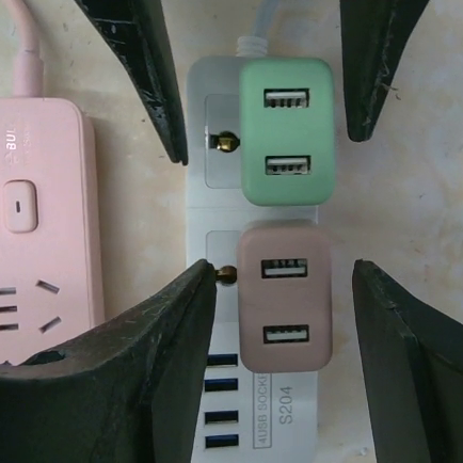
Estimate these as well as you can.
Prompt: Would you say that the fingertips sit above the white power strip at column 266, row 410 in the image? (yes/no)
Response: Yes.

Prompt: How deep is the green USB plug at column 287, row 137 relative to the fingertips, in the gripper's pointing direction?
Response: 0.5 in or so.

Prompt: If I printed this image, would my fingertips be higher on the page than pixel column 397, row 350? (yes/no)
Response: Yes.

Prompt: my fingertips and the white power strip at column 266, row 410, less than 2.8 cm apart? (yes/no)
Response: no

